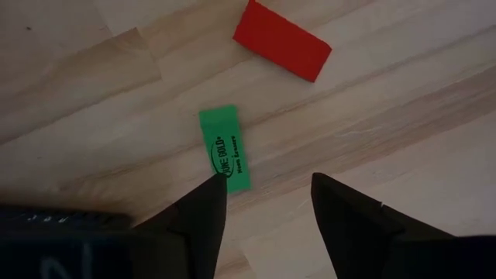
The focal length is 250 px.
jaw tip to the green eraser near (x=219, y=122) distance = 5 cm
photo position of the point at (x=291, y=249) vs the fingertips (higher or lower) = lower
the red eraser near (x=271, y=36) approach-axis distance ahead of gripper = 4 cm
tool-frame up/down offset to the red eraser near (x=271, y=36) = 6 cm up
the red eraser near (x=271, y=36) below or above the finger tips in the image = above
